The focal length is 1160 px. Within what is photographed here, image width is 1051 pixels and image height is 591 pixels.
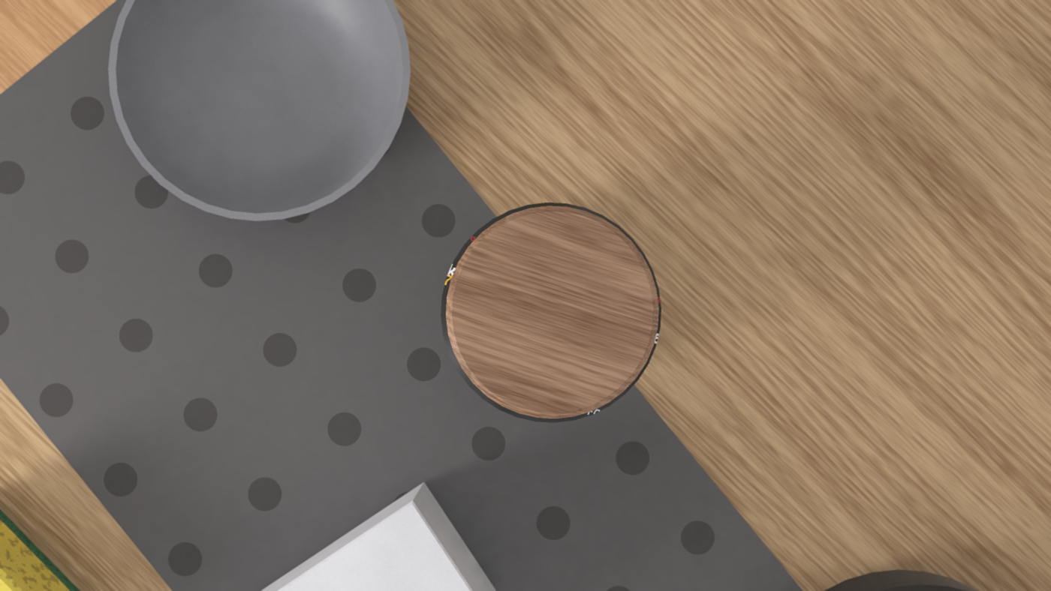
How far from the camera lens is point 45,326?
1.612ft

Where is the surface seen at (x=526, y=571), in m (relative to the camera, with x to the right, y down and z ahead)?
(0.000, 0.117, 0.490)

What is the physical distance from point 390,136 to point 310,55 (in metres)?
0.062

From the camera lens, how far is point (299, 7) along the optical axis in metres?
0.489

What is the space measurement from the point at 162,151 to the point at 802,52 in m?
0.271

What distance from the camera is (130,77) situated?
467 millimetres

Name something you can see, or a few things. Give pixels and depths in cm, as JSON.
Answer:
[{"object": "jar", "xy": [551, 312], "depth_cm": 36.2}]

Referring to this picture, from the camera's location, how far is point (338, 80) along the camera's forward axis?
1.606 feet

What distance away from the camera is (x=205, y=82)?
1.606ft

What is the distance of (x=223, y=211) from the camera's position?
18.04 inches

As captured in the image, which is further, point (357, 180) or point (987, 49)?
point (987, 49)

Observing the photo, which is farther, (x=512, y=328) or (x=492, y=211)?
(x=492, y=211)

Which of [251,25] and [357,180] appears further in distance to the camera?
[251,25]

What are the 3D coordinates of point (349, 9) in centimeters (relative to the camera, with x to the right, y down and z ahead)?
(-7.3, -11.9, 48.1)

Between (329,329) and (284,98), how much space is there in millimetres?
100

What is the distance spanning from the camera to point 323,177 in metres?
0.478

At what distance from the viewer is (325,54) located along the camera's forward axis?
0.490 metres
